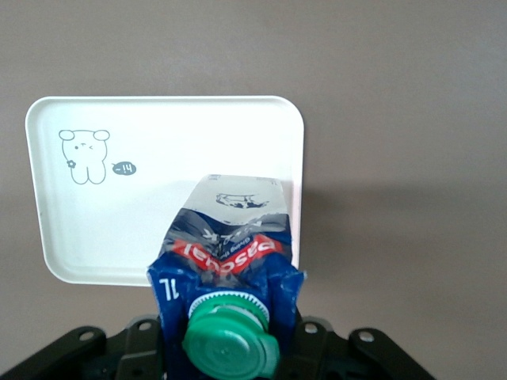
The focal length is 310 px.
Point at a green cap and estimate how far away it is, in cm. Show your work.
Position in the image: (227, 343)
Edge pixels: (185, 335), (270, 335)
Apparent size = 270 − 185 = 85 px
Physical size ≈ 3.2 cm
Depth = focal length × physical size / apparent size = 310 × 3.2 / 85 = 11.7 cm
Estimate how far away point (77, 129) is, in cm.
34.9
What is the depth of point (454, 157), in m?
0.333
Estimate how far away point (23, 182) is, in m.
0.365
